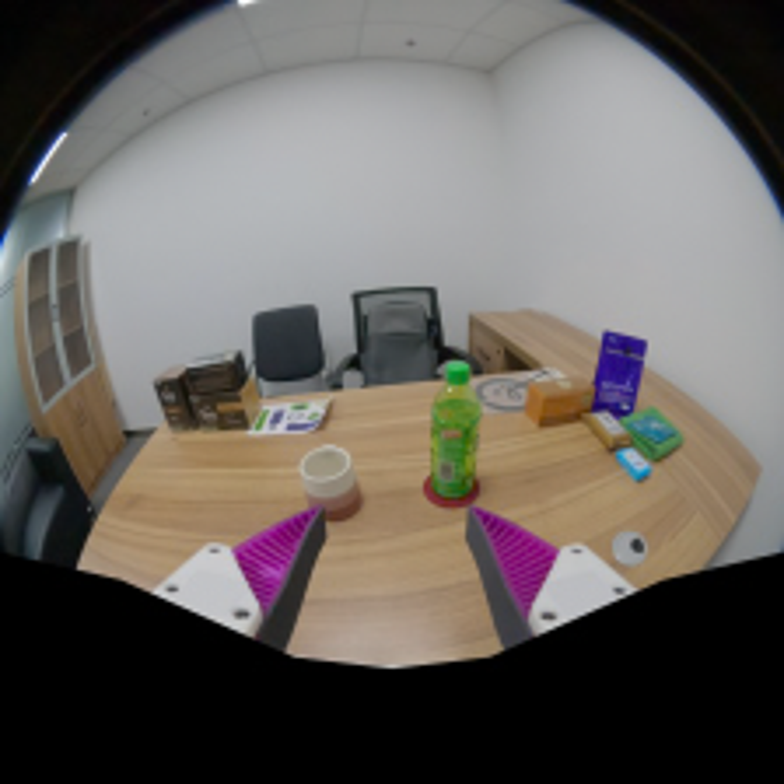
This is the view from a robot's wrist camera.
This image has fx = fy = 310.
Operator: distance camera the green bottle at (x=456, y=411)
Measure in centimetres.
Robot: 36.1 cm
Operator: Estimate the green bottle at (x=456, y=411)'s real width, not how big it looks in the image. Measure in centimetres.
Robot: 5.7 cm
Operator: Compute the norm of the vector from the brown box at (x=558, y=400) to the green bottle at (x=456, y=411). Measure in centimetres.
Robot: 31.5 cm
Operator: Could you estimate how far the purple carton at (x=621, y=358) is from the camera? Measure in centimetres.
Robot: 53.5 cm
